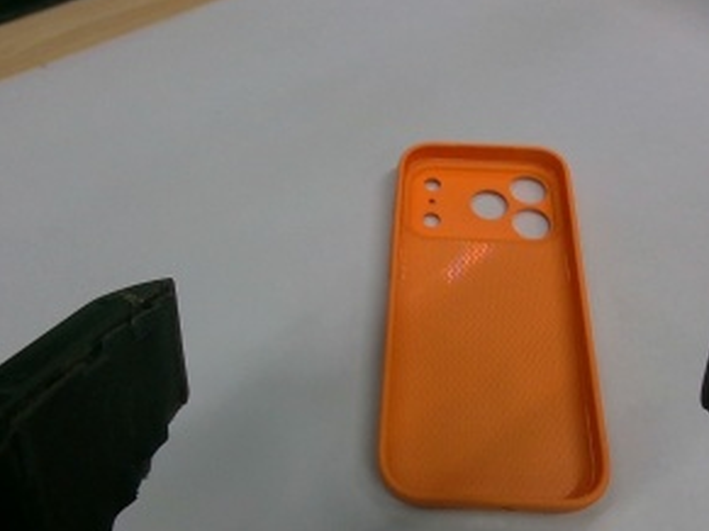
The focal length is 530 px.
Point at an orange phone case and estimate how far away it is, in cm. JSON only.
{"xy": [493, 434], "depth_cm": 18.0}
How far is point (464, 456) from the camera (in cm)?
17.6
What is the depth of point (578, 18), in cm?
31.0
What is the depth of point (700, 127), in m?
0.261
